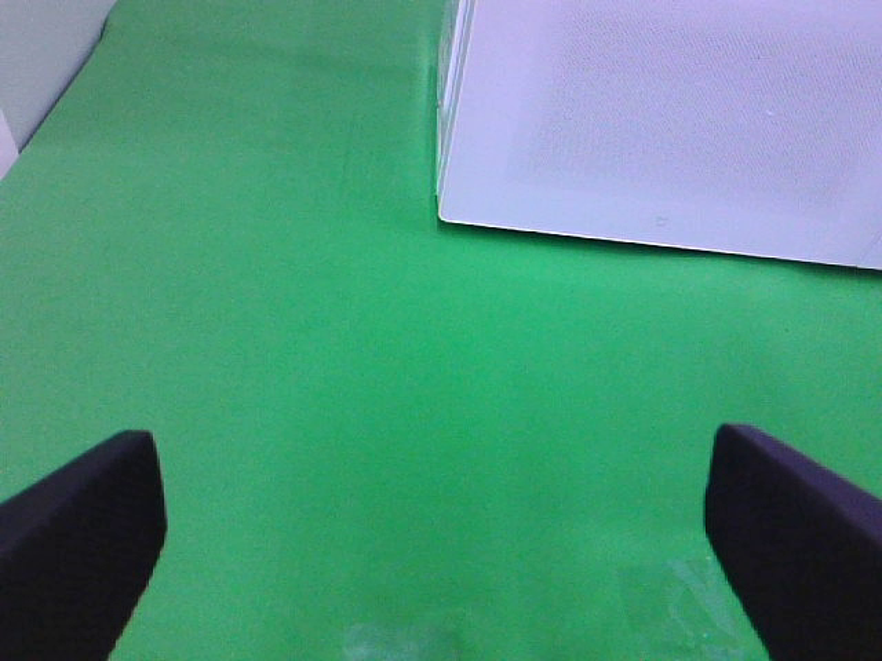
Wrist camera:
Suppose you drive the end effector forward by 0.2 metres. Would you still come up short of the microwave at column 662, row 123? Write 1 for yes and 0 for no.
1

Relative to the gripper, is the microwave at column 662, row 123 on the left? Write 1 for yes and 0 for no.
0

